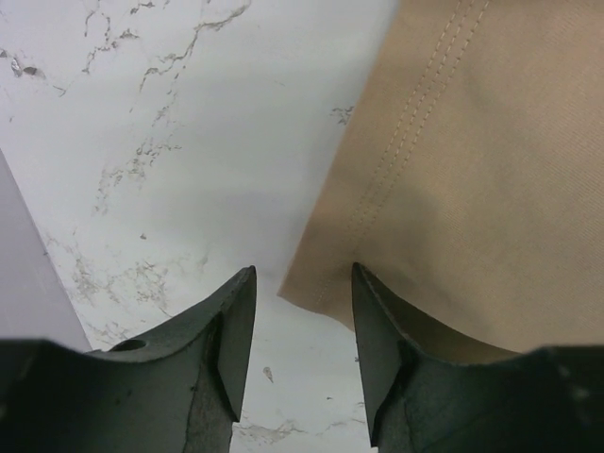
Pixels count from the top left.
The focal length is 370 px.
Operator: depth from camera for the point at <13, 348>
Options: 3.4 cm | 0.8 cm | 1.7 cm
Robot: 3.4 cm
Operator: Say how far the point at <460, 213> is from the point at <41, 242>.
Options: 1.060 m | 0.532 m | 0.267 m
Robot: 0.267 m
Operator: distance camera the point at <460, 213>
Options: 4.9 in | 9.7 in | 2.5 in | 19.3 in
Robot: 4.9 in
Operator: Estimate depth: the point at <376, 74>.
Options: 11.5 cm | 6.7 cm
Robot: 11.5 cm
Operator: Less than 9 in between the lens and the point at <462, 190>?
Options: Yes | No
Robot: Yes
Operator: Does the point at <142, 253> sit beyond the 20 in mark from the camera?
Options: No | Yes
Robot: No
